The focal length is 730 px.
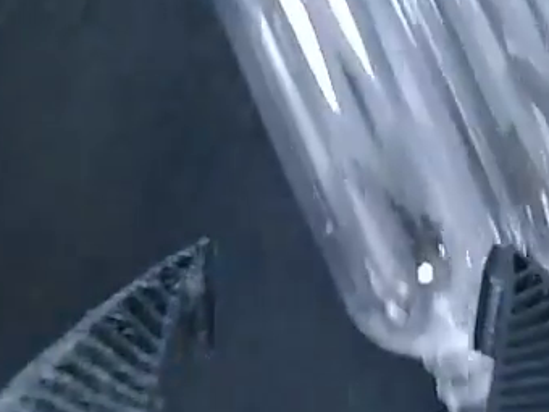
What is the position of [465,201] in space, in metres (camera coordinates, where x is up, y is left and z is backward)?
(0.001, -0.040, -0.154)

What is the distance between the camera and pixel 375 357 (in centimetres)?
19.0

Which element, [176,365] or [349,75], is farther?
[349,75]

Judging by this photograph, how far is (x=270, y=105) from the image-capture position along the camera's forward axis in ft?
0.53

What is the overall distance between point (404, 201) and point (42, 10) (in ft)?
0.33

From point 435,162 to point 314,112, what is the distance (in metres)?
0.03

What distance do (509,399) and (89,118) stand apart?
0.12m

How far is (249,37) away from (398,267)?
0.193ft

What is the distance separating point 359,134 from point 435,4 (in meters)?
0.03

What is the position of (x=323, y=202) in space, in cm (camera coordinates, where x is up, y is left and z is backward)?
(0.1, -1.1, -16.0)

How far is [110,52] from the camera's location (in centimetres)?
18.0

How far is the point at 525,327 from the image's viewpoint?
10.7 centimetres

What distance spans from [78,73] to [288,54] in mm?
58

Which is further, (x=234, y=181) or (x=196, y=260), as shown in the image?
(x=234, y=181)

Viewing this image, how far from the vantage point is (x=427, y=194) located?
0.501 ft

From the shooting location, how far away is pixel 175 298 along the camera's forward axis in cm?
11.3

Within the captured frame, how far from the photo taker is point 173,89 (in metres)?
0.18

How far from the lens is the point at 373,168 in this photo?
15.4cm

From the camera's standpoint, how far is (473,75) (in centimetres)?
15.4

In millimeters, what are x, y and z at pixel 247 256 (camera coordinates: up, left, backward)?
(-13, 7, -187)
